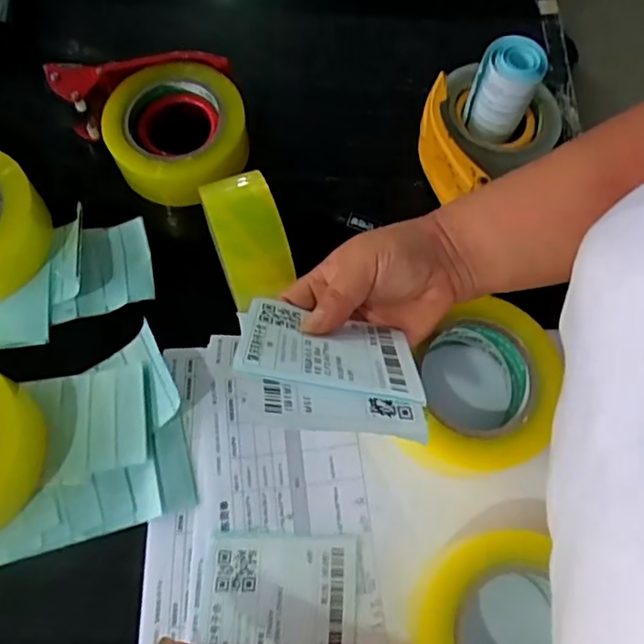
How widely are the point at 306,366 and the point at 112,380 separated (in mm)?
207

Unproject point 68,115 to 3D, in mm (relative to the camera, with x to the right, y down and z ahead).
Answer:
(-242, -198, 553)

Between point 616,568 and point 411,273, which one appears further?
point 411,273

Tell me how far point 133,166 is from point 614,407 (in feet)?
1.328

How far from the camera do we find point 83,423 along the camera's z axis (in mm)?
452

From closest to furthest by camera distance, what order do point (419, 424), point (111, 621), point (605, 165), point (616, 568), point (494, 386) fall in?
point (616, 568) → point (419, 424) → point (605, 165) → point (111, 621) → point (494, 386)

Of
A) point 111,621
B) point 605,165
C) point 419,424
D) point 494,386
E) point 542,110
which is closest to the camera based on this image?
point 419,424

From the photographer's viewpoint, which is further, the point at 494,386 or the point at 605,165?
the point at 494,386

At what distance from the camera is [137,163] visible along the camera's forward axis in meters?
0.487

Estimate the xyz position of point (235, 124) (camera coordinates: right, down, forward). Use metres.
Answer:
(-0.073, -0.167, 0.490)

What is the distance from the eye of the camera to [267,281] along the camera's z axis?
0.426 metres

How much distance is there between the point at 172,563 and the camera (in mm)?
421

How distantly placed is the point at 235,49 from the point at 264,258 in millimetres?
306

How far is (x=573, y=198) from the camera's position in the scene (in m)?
0.376

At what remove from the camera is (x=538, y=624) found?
42.3cm

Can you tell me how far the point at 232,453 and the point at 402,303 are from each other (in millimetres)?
172

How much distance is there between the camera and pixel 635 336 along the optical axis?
24.3 centimetres

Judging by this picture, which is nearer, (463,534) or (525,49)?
(463,534)

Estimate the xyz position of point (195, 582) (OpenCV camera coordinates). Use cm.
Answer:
(-8.7, 17.9, 41.5)

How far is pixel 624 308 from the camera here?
24.9cm

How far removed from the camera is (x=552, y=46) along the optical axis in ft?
2.263

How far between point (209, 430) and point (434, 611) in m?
0.200

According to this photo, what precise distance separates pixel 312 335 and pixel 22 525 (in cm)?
25.5
